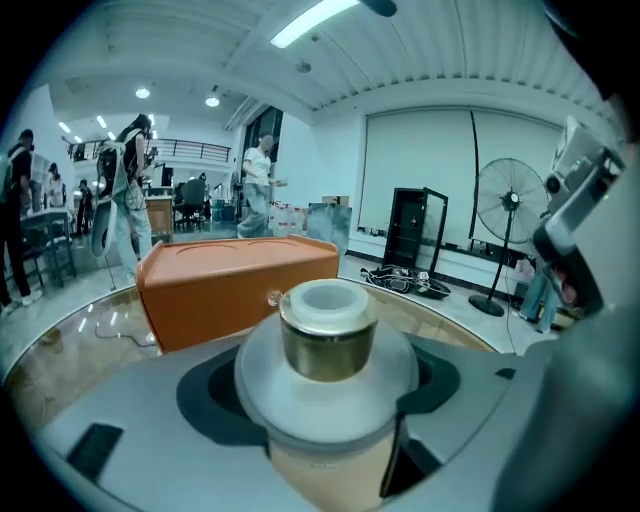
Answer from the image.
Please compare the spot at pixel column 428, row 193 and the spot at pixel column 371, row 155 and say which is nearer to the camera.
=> the spot at pixel column 428, row 193
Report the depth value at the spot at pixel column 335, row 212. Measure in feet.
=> about 6.8 feet
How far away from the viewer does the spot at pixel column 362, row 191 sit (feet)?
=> about 8.1 feet
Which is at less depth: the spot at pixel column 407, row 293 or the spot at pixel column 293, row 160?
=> the spot at pixel column 407, row 293
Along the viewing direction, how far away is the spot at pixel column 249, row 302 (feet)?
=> about 0.4 feet
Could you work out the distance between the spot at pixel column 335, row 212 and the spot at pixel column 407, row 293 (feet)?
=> about 4.6 feet
